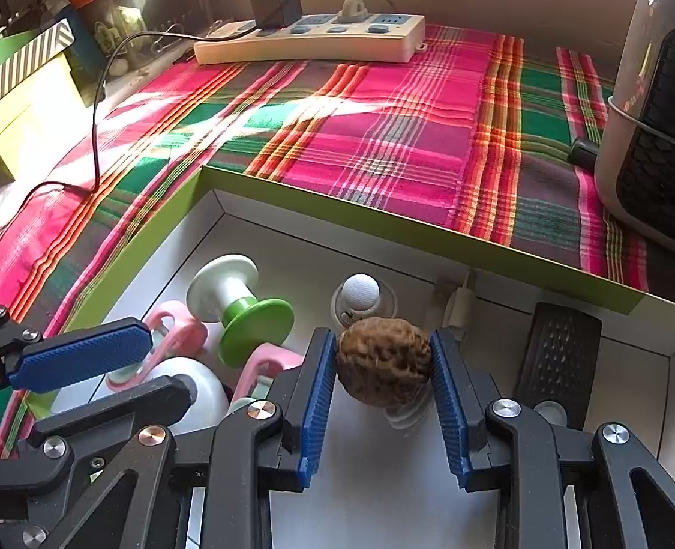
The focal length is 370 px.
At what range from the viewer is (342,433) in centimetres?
12.6

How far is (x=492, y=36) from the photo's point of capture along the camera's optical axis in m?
0.304

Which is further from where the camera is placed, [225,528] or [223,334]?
[223,334]

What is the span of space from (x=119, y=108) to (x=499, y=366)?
1.445ft

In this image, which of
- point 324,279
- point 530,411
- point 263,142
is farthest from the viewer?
point 263,142

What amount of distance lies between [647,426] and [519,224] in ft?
0.372

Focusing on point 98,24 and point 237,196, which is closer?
point 237,196

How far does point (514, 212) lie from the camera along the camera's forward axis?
16.9 centimetres

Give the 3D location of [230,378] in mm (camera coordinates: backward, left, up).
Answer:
(-144, 44, -43)

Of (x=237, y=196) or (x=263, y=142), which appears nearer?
(x=237, y=196)

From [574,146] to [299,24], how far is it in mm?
294

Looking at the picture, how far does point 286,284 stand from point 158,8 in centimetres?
50.5

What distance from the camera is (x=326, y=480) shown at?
0.117m

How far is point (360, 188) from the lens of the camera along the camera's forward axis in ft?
0.635

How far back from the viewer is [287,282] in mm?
166

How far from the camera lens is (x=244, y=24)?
1.159 ft

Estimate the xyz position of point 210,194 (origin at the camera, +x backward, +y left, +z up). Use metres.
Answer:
(-0.183, 0.067, 0.041)

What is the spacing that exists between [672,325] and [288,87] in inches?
11.99

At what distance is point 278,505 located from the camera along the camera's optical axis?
4.49 inches

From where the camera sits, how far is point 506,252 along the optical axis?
0.116 metres

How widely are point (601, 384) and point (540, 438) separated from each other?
0.076 meters

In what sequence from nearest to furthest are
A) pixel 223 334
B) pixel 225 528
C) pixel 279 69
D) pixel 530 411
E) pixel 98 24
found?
1. pixel 225 528
2. pixel 530 411
3. pixel 223 334
4. pixel 279 69
5. pixel 98 24

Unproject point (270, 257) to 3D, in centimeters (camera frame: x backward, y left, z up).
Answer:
(-17.5, 3.2, 0.8)
